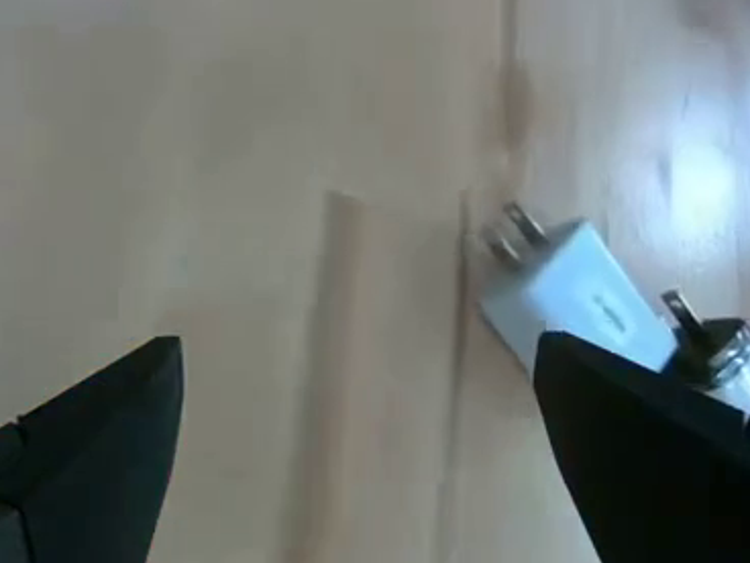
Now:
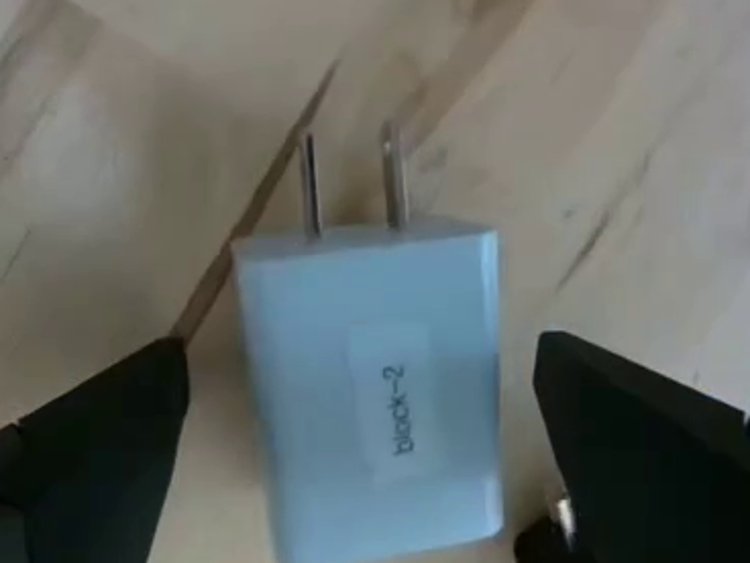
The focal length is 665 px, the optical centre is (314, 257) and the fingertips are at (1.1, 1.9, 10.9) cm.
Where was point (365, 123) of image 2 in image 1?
[491, 208]
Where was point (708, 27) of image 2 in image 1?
[598, 119]
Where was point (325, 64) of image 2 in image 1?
[465, 188]
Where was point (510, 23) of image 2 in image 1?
[524, 146]
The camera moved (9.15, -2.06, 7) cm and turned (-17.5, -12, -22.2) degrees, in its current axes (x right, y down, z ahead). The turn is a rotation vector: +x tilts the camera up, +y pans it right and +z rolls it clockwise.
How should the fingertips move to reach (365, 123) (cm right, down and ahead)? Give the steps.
Same point in image 1: (491, 208)
Lens distortion: small
Corrected for the turn = (491, 208) rotated by (17.5, 12, 22.2) degrees = (713, 97)
Shift in x = 713 - 365 = 348 px
Pixels from centre = 713 - 314 = 399 px
Depth = (focal length * move right - pixels from centre * move ahead) / shift = (665 * 9.15 - 399 * 7) / 348 = (6084.75 - 2793) / 348 = 3291.75 / 348 = 9.5 cm
Right of the camera = (x - centre x) * depth / focal length = (365 - 314) * 9.5 / 665 = 0.7 cm
Down from the camera = (y - centre y) * depth / focal length = (123 - 257) * 9.5 / 665 = -1.9 cm
Offset = (right, down, depth) - fingertips = (0.7, -1.9, 9.5) - (1.1, 1.9, 10.9) = (-0.4, -3.8, -1.4) cm
Between the fingers? no
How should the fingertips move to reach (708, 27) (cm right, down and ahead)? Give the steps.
Same point in image 1: (598, 119)
Lens distortion: small
Corrected for the turn = (598, 119) rotated by (17.5, 12, 22.2) degrees = (905, 39)
Shift in x = 905 - 708 = 197 px
Pixels from centre = 905 - 314 = 591 px
Depth = (focal length * move right - pixels from centre * move ahead) / shift = (665 * 9.15 - 591 * 7) / 197 = (6084.75 - 4137) / 197 = 1947.75 / 197 = 9.9 cm
Right of the camera = (x - centre x) * depth / focal length = (708 - 314) * 9.9 / 665 = 5.9 cm
Down from the camera = (y - centre y) * depth / focal length = (27 - 257) * 9.9 / 665 = -3.4 cm
Offset = (right, down, depth) - fingertips = (5.9, -3.4, 9.9) - (1.1, 1.9, 10.9) = (4.8, -5.3, -1.0) cm
Between the fingers? no
